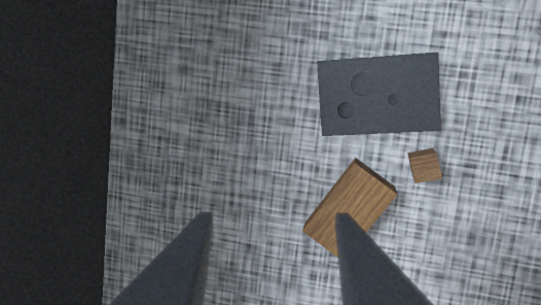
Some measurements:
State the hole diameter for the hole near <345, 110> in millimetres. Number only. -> 13
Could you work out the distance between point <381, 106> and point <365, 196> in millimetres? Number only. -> 70
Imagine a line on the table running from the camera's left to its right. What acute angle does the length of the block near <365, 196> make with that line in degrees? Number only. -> 55
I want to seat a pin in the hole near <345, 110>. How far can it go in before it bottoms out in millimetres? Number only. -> 6
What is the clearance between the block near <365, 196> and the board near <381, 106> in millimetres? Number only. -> 20
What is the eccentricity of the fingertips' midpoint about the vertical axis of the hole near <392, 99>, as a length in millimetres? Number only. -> 52
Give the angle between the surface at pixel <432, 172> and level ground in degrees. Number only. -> 0
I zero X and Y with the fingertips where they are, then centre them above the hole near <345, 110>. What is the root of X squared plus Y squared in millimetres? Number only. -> 15
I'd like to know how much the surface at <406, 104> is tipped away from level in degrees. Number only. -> 0
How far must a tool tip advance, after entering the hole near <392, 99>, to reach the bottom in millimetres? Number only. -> 4
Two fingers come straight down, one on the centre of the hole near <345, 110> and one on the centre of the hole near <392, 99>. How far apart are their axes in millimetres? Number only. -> 37
